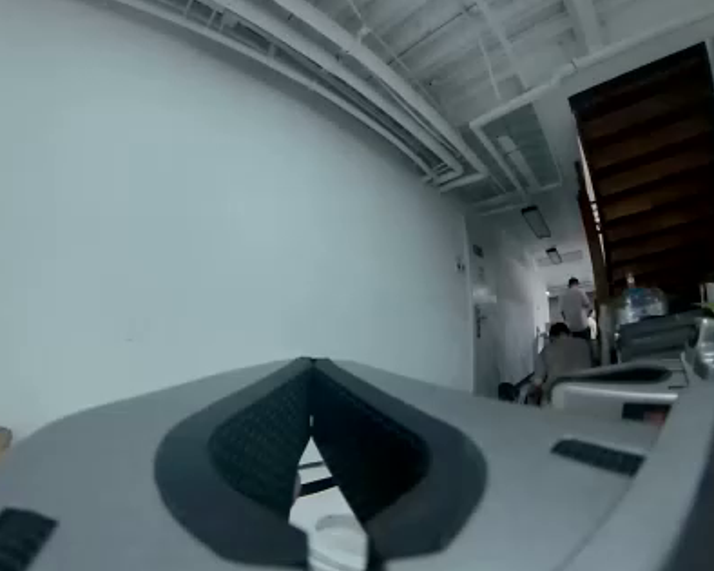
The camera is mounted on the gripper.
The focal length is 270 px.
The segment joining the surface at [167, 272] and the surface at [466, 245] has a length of 284 centimeters.
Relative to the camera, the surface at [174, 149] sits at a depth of 87 centimeters.
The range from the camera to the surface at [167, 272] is 85 centimeters.
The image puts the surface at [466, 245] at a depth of 294 centimeters.
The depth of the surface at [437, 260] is 237 centimeters.
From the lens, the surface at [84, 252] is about 63 centimeters away.
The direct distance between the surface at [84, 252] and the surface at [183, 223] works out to 39 centimeters.
